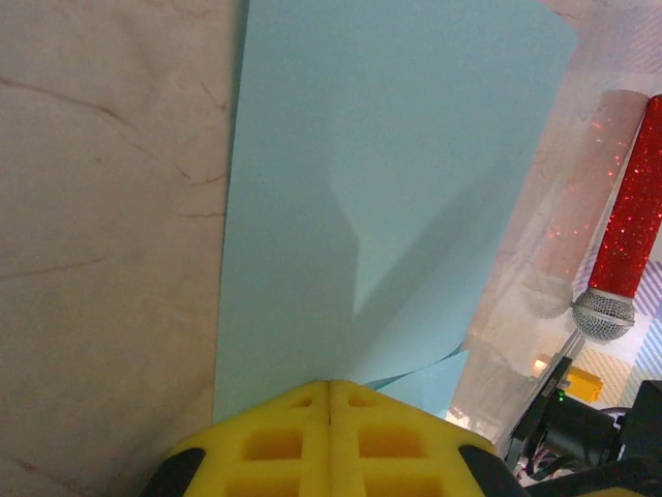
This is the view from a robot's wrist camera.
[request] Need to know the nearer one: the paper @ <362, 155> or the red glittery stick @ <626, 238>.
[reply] The paper.
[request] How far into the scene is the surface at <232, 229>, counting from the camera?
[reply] 62 mm.
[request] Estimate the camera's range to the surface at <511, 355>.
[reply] 256 mm.
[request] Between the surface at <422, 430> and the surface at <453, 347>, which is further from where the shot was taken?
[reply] The surface at <453, 347>.
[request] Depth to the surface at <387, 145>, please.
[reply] 83 mm.
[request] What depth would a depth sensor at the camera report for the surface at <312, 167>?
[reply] 69 mm.
